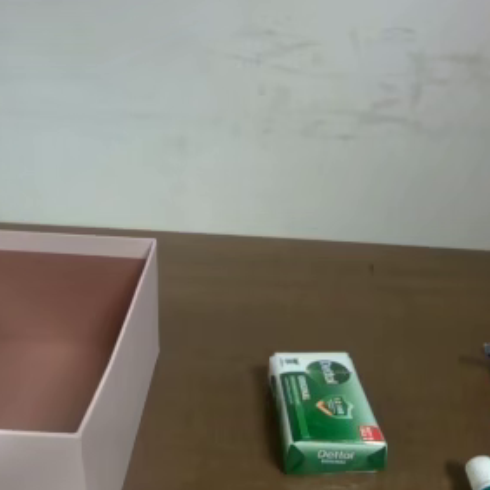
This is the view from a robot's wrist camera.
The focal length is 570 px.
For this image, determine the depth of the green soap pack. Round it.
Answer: 31 cm
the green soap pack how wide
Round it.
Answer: 5 cm
